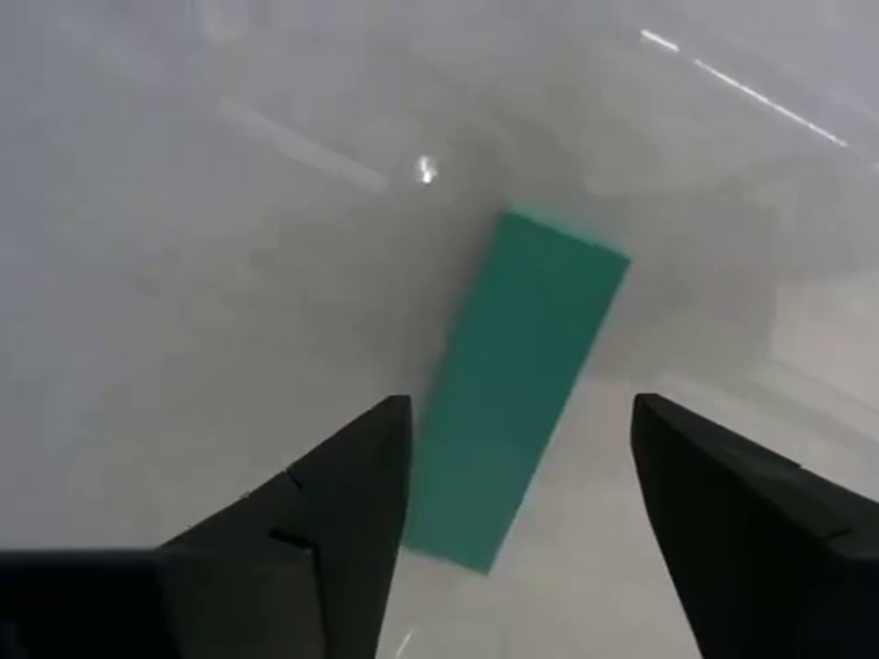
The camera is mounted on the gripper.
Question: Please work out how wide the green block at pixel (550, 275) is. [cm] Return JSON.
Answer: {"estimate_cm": 2.5}

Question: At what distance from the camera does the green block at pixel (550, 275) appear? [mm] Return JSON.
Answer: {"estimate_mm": 111}

